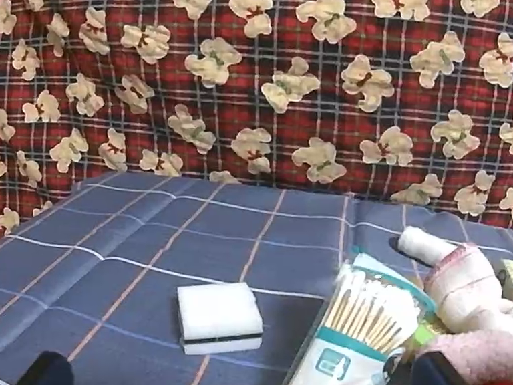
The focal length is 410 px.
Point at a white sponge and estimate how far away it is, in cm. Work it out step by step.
Location: (220, 317)
Edges: (181, 321), (259, 314)
Span in pixels = sqrt((259 - 181)**2 + (321 - 314)**2) = 78 px
Actual span ~ 5.6 cm
Depth = focal length * actual span / span in pixels = 410 * 5.6 / 78 = 29.4 cm
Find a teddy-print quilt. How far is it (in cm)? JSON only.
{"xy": [469, 0], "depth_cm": 40.6}
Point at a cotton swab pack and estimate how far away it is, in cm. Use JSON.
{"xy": [372, 313], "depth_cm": 22.7}
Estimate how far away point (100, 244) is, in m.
0.42
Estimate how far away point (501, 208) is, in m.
0.54
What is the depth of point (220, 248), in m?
0.43
